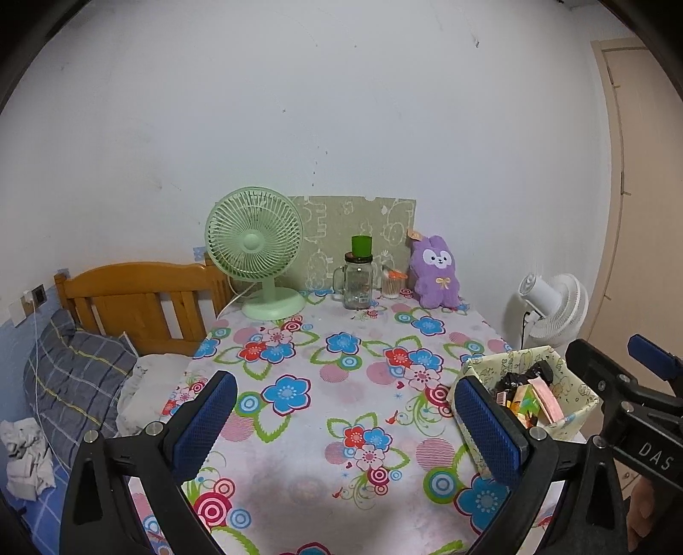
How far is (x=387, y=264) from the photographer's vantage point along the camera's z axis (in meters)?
0.801

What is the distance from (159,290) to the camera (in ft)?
2.379

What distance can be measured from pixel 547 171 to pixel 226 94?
44.11 inches

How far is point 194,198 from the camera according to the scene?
2.151ft

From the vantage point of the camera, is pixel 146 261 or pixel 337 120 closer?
pixel 337 120

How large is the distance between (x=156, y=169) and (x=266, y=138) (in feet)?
1.225

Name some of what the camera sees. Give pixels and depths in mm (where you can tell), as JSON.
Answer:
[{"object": "glass jar", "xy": [357, 285]}, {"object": "purple plush bunny", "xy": [435, 272], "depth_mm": 693}, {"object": "patterned green board", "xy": [354, 226], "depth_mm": 745}, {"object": "green desk fan", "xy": [255, 252], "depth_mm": 519}, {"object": "small orange-lidded container", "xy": [392, 284], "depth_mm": 737}]

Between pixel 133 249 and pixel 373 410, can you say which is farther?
pixel 133 249

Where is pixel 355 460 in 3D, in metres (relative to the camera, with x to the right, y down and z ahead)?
(0.015, 0.215, 0.301)

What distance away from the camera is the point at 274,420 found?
1.178ft

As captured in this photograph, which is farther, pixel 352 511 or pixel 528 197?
pixel 528 197

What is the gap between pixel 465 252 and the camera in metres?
0.801

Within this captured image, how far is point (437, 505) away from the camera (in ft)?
0.749

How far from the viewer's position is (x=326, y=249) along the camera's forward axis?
2.517ft

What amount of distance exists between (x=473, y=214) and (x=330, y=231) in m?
0.466

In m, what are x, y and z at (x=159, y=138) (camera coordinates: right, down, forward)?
(-0.575, -0.498, 0.550)

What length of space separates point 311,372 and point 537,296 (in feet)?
2.461

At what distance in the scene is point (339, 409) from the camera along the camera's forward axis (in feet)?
1.269
